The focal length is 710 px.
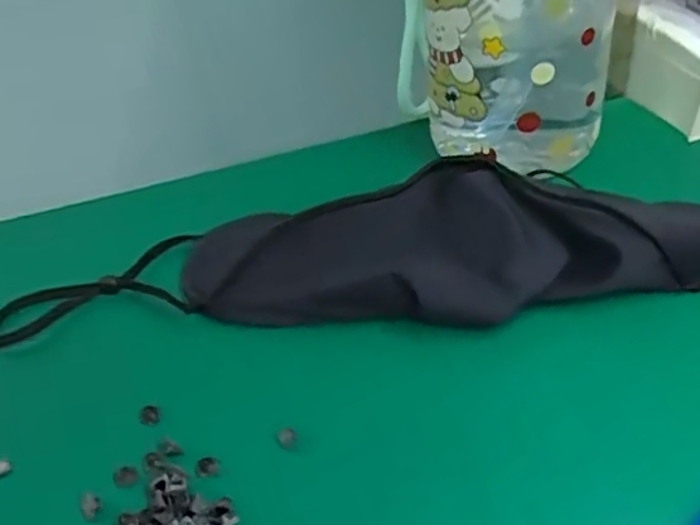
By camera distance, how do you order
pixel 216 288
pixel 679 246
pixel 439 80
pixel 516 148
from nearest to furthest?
pixel 679 246
pixel 216 288
pixel 439 80
pixel 516 148

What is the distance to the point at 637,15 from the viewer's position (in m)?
0.353

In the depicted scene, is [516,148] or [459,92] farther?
[516,148]

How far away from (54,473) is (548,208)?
26.2cm

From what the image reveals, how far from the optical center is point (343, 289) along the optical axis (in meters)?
0.266

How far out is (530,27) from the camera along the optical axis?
0.308m

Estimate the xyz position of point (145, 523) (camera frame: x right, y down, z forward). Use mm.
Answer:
(-60, 76, 209)

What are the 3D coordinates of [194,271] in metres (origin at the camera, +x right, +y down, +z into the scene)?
(-0.065, 0.004, 0.298)

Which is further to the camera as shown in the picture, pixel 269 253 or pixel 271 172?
pixel 271 172

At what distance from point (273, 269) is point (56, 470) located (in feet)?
0.539

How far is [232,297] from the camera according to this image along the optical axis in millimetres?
279

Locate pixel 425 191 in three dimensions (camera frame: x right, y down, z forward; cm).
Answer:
(3.0, -2.8, 27.9)

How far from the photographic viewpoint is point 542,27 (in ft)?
1.010

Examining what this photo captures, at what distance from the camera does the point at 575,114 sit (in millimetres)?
347

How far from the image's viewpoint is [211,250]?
303 millimetres

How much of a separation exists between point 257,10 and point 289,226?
27.45 inches

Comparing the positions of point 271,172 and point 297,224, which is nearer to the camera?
point 297,224

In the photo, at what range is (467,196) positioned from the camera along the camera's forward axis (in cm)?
27.6

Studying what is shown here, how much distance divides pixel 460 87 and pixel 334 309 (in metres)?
0.113

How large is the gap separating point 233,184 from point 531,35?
0.167 metres

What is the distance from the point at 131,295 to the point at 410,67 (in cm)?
17.3

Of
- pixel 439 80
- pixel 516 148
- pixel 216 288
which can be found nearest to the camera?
pixel 216 288

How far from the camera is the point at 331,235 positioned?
0.905 feet
